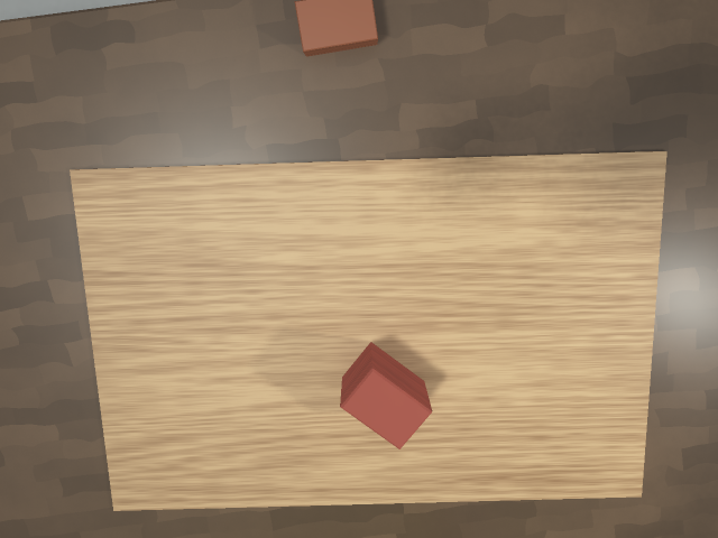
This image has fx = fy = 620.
Report the depth value at the block at x=385, y=396. Roughly is fine. Answer in a sentence.
=> I'd say 0.40 meters.
depth of the surface at x=439, y=521
Roughly is fine. Tell me briefly.
=> Depth: 0.48 meters.
Let me know whether the surface at x=594, y=42 is farther from the camera than 0.3 meters. (Y/N)
=> Y.
Give the depth of the surface at x=456, y=341 relative to the camera. Roughly is fine. Answer in a sentence.
=> That's 0.45 meters.
Find the depth of the surface at x=22, y=521. Roughly is fine. Answer in a sentence.
=> Its depth is about 0.48 meters.
Are the camera and the surface at x=631, y=299 more than 0.2 meters apart? (Y/N)
=> Y.
How far off is the surface at x=530, y=299 from whoever took this picture? Roughly is fine. Tell me briefly.
=> About 0.44 meters from the camera.
